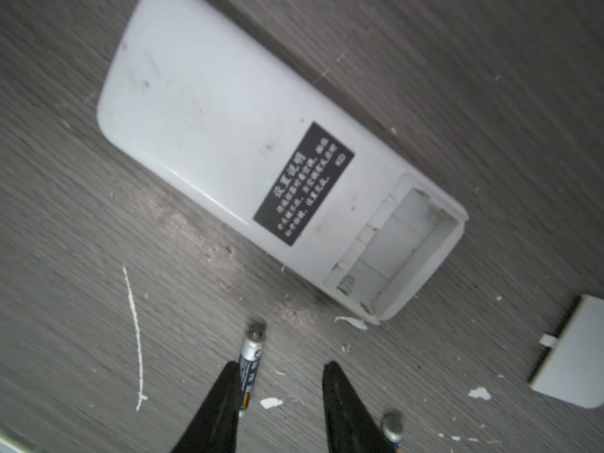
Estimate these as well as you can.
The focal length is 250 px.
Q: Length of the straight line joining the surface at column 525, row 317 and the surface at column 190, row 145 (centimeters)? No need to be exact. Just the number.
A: 16
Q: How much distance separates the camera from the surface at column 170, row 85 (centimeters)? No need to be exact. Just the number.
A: 8
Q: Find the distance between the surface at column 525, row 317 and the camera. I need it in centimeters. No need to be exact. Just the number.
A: 12
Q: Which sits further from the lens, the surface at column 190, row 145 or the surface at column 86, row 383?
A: surface at column 86, row 383
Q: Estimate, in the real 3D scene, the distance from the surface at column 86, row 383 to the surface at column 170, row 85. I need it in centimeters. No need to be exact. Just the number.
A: 15
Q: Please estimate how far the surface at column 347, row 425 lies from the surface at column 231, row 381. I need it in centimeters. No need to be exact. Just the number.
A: 3
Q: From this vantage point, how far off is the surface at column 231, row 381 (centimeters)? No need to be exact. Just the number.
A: 7
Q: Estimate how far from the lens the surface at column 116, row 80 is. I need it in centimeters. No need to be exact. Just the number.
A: 8
